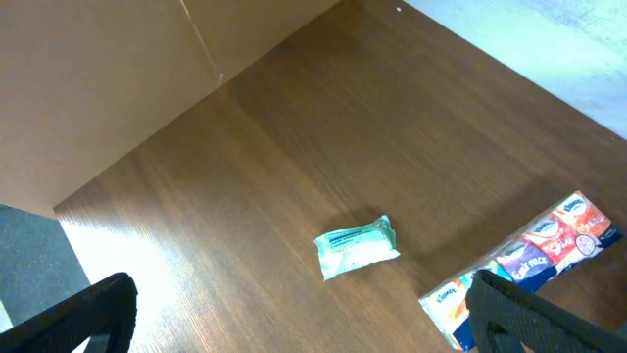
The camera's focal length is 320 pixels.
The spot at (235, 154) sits fifty-eight centimetres from the camera.
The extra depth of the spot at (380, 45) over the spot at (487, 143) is eleven centimetres.
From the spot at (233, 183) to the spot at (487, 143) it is forty-four centimetres.
